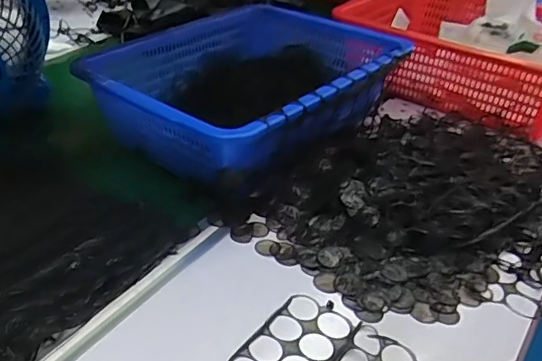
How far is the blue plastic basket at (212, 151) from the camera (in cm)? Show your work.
Edges: (114, 134), (409, 41)
True size ≈ 41.9 cm
Size in the image = √((409 - 114)² + (134 - 41)²) = 309 px
Focal length ≈ 550 px
Depth = focal length · true size / size in the image = 550 · 41.9 / 309 = 74.6 cm
